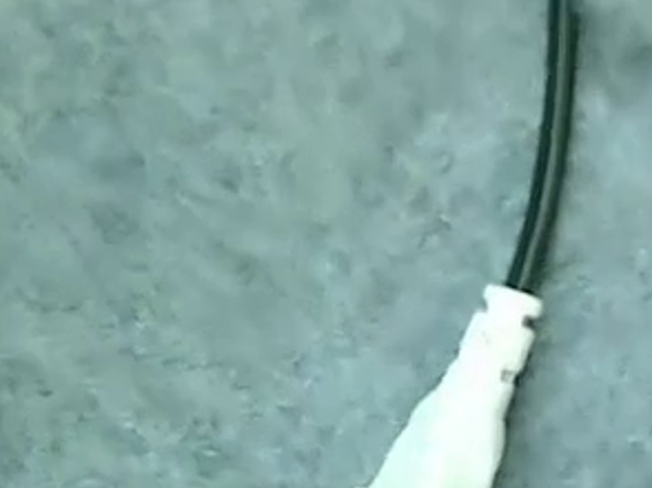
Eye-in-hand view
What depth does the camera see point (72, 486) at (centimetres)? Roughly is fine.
15 cm

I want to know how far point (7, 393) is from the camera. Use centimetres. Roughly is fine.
15 cm

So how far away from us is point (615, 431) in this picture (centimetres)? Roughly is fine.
13 cm

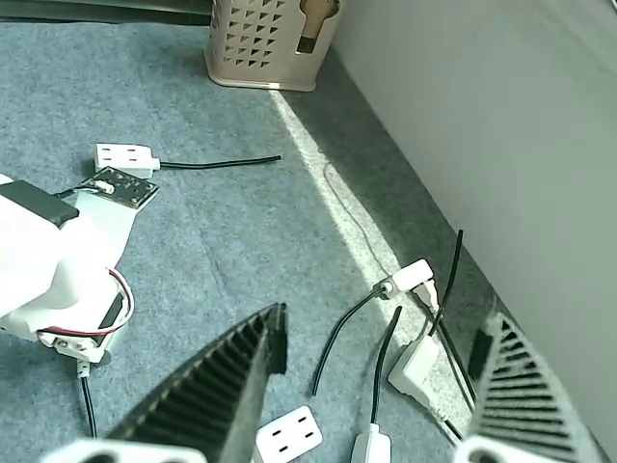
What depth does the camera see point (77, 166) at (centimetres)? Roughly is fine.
40 cm

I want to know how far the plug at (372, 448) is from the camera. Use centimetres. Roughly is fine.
33 cm

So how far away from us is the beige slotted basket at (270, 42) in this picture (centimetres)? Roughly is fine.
50 cm

